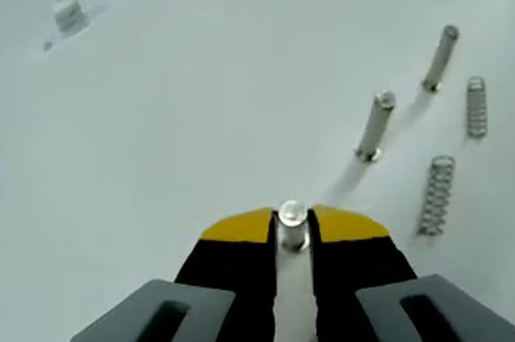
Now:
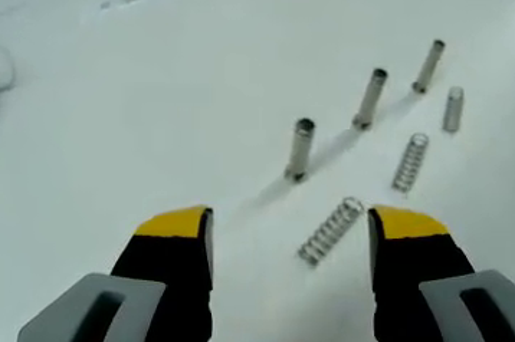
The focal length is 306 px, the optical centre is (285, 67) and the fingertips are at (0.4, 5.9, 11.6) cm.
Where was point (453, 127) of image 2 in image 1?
[480, 130]
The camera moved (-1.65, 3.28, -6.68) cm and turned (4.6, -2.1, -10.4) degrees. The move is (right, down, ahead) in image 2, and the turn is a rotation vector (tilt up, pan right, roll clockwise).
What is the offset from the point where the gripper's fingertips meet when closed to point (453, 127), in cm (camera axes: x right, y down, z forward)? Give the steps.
In image 1: (480, 130)
Lens distortion: too large to triangulate
Depth by eye: about 24.4 cm
Right of the camera: about 15.3 cm
Down from the camera: about 5.4 cm
From the fingertips = (right, down, depth) - fingertips = (15.3, 5.4, 24.4) - (0.4, 5.9, 11.6) = (14.9, -0.5, 12.8) cm
Between the fingers? no
